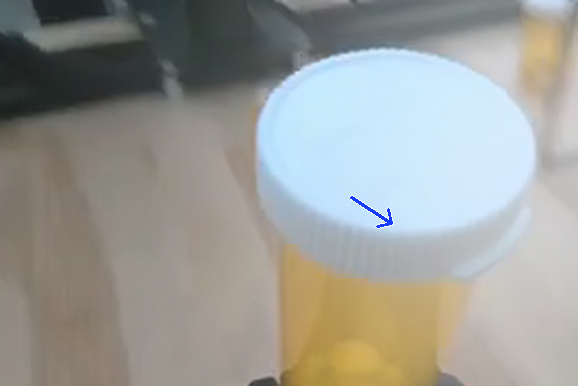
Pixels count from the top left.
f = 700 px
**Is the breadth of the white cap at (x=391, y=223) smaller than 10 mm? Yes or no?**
No

